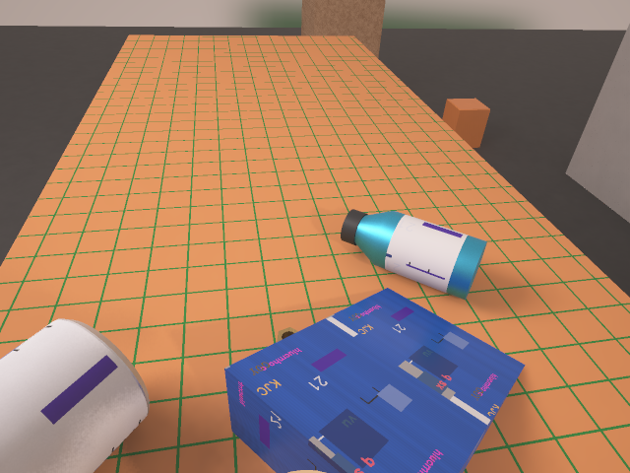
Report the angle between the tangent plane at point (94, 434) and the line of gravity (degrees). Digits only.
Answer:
17
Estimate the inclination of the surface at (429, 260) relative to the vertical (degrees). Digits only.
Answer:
26
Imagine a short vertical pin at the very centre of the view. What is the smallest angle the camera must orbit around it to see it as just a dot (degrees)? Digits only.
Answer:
53
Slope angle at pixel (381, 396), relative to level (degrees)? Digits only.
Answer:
19
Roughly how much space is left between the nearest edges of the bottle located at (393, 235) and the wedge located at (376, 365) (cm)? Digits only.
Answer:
1.4
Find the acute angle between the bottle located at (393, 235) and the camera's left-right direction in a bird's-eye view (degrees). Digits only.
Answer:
30
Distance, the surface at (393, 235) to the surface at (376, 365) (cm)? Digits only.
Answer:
12.3
